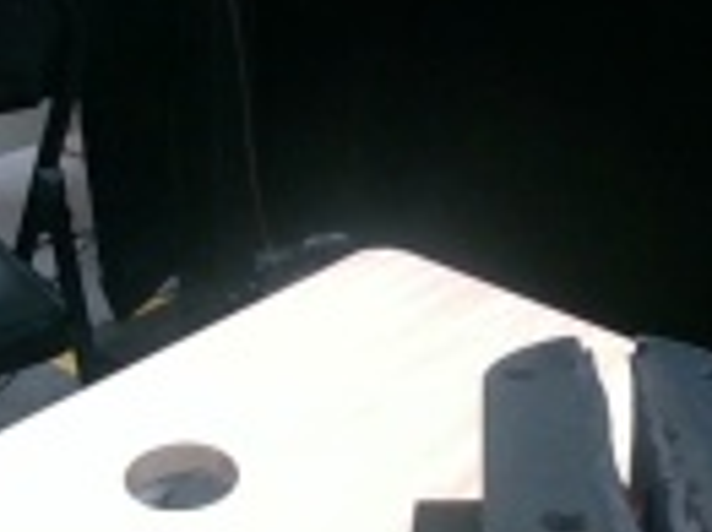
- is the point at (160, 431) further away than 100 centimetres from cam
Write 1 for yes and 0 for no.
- 0
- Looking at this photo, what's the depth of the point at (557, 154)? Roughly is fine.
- approximately 132 centimetres
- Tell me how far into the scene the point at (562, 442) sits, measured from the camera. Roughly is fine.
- approximately 9 centimetres
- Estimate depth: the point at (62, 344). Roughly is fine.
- approximately 117 centimetres
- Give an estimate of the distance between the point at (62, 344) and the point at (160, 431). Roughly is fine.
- approximately 64 centimetres
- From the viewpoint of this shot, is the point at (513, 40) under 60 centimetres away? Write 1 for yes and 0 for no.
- 0
